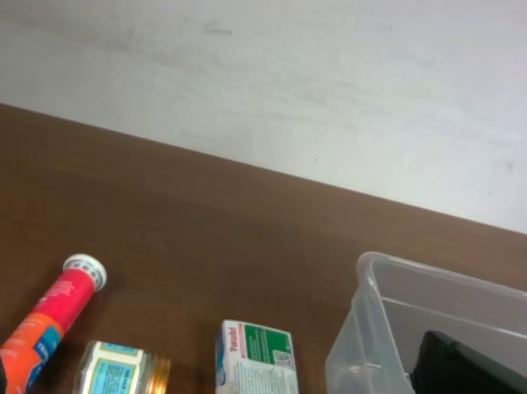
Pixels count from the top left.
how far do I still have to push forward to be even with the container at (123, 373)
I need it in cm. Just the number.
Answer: 10.2
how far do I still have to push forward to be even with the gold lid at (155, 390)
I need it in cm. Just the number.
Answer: 9.8
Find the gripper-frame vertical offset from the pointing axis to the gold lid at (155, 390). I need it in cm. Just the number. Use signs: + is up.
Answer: -12.6
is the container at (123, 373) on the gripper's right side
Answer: no
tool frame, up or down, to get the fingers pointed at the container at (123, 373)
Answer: down
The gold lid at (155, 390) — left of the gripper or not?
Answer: yes
